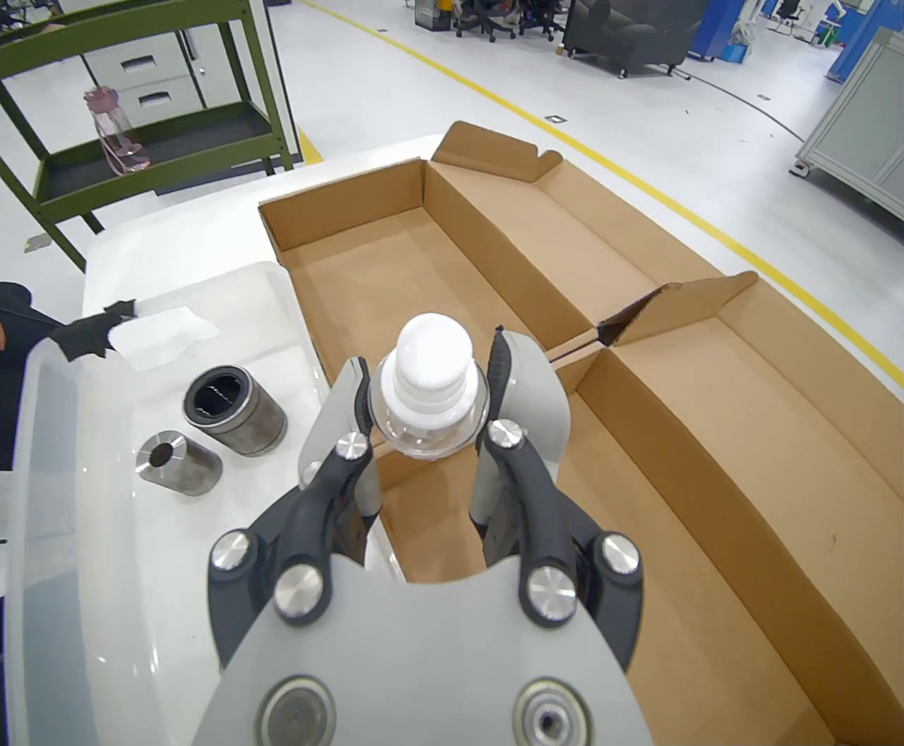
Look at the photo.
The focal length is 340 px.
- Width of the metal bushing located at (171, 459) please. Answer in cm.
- Something like 3.6 centimeters.
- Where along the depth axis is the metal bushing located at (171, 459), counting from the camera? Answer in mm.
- 231 millimeters.
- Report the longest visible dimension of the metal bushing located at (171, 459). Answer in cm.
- around 5.9 centimeters
